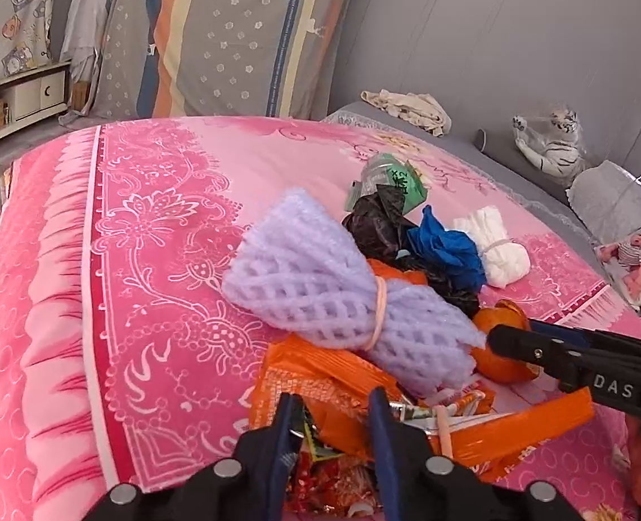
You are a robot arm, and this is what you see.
[INFO] pixel (572, 206) camera distance: 182 cm
[INFO] pixel (583, 450) distance from lens: 15 cm
[INFO] camera-to-pixel (482, 147) distance: 195 cm
